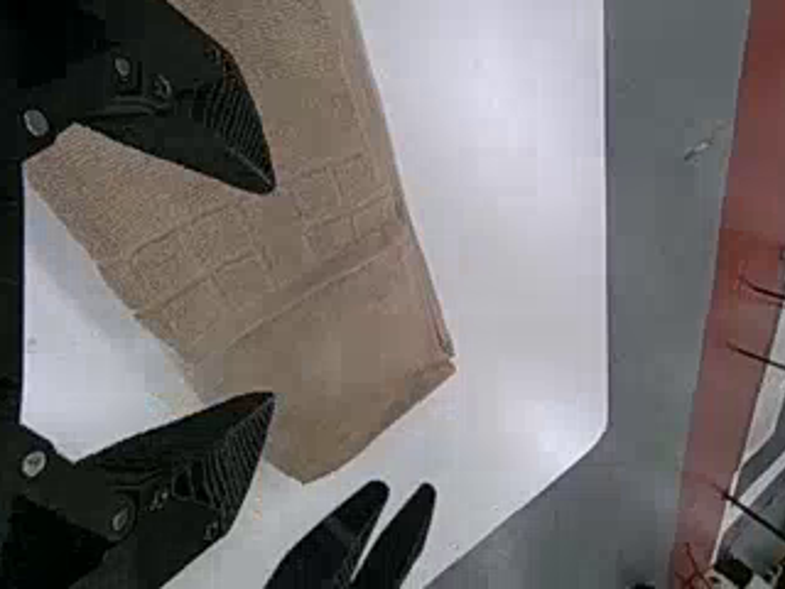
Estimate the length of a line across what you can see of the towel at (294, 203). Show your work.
Actual size ≈ 17.3 cm
Opposite edges: (145, 325), (385, 130)
Size in pixels = √((385 - 145)² + (325 - 130)²) = 309 px
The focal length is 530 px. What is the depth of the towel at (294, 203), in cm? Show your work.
Distance = focal length × actual size / size in pixels = 530 × 17.3 / 309 = 29.7 cm
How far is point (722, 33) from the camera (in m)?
1.825
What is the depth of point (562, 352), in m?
0.574
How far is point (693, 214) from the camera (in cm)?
225.7
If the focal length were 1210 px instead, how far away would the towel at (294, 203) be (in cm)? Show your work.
Distance = focal length × actual size / size in pixels = 1210 × 17.3 / 309 = 67.7 cm
